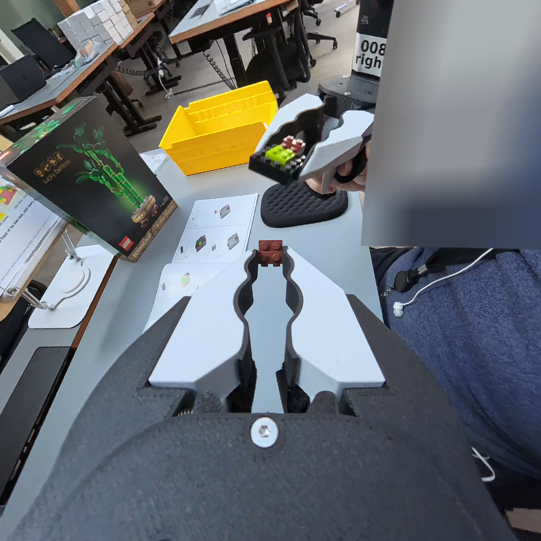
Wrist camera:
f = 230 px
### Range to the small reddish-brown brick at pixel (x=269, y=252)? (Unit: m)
0.151 m.

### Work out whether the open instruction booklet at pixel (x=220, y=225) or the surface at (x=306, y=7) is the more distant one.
The surface at (x=306, y=7).

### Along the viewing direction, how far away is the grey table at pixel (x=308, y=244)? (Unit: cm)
45.0 cm.

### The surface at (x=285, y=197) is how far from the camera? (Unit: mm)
508 mm.

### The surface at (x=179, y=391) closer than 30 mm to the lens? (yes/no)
No.

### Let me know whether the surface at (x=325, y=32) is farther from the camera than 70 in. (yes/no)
Yes.

